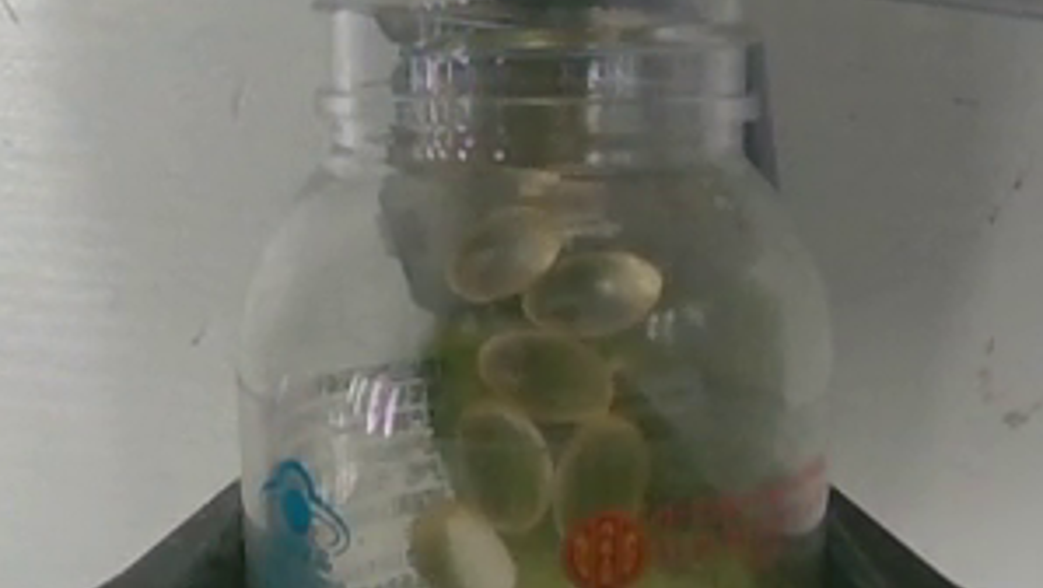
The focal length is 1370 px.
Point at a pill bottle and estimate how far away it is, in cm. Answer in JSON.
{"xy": [540, 355], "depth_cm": 10.0}
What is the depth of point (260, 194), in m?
0.161
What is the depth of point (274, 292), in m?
0.110
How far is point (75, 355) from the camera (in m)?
0.172
